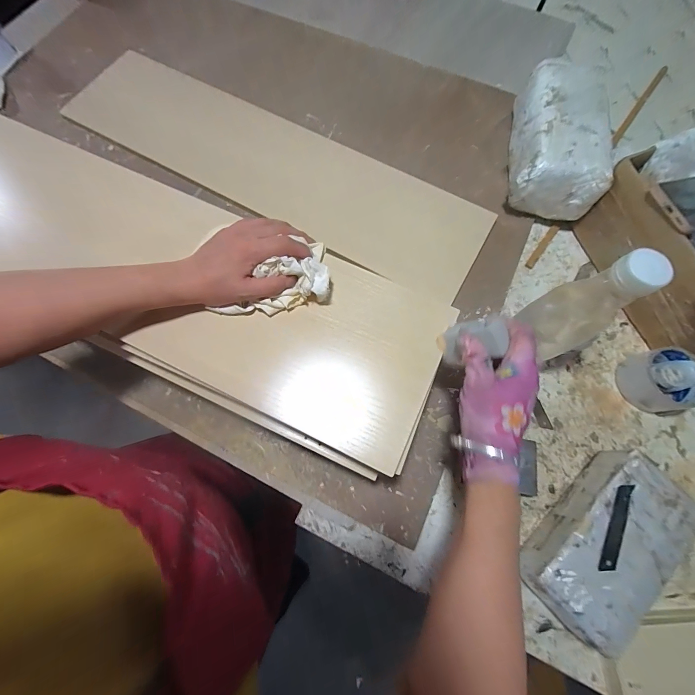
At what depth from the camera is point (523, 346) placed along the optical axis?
10.99 inches

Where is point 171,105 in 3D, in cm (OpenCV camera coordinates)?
(-34.3, -47.1, 62.1)

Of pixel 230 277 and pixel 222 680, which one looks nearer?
pixel 222 680

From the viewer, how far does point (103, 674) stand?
15.6 centimetres

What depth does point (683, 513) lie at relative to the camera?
372 mm

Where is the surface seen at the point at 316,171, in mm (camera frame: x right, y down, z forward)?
(-56, -316, 572)

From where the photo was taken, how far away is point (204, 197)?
1.868 feet

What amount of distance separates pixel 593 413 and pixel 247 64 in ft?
3.13

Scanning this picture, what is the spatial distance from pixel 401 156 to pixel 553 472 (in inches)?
23.40

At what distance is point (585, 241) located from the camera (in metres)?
0.56

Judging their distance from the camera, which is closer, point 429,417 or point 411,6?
point 429,417

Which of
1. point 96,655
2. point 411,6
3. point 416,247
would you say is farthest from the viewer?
point 411,6

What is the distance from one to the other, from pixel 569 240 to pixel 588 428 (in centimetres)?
32.6

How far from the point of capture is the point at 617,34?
2.357 feet

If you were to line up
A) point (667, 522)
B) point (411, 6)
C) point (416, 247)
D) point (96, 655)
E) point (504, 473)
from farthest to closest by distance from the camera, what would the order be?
point (411, 6) → point (416, 247) → point (667, 522) → point (504, 473) → point (96, 655)

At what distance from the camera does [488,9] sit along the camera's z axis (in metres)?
0.72

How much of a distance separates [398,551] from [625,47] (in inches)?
43.94

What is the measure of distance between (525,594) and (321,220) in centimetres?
60.5

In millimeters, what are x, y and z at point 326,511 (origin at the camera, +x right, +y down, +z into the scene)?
(-27, 213, 415)

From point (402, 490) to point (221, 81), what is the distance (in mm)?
912

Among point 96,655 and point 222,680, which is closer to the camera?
point 96,655

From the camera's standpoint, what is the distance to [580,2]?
73.8cm

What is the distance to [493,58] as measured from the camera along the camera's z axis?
0.72m
